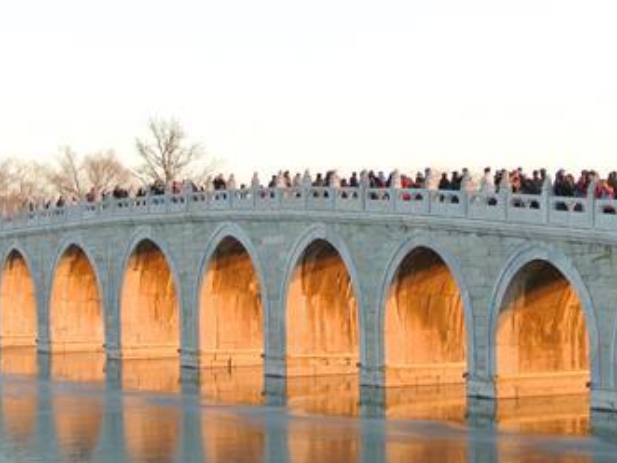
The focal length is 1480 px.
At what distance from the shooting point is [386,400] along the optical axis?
93.6 ft

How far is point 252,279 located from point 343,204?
9104 mm

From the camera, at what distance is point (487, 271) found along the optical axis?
27159 mm

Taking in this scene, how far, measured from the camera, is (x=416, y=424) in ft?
81.3

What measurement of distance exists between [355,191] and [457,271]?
435 cm

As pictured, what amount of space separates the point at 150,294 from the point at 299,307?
400 inches

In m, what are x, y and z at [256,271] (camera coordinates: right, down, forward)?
(-1.26, 0.97, 35.84)

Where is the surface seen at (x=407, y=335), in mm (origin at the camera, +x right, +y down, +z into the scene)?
(2082, 2179, 31055)

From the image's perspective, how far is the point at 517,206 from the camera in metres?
27.9

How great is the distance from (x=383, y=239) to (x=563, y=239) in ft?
18.4

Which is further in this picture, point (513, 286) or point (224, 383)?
point (224, 383)

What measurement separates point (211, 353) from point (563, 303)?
12.2 meters

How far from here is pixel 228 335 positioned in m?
39.1

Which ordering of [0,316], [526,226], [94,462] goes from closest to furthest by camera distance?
[94,462]
[526,226]
[0,316]

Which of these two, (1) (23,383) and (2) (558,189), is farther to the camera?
(1) (23,383)

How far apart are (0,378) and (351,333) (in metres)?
8.91

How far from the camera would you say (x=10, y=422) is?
87.0 ft

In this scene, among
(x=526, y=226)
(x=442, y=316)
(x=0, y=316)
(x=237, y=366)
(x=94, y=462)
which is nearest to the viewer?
(x=94, y=462)

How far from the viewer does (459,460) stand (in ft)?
67.6

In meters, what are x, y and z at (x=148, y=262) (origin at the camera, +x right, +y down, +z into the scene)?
(-4.57, 0.89, 42.41)

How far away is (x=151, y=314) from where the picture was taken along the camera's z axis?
4321cm

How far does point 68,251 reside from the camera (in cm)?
4537
